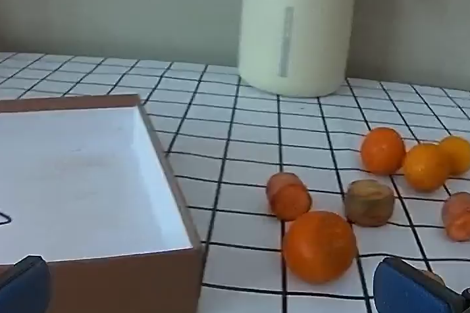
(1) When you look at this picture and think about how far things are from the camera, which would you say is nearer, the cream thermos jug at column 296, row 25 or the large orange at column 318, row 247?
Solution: the large orange
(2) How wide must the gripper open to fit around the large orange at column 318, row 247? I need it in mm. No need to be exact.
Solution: approximately 42 millimeters
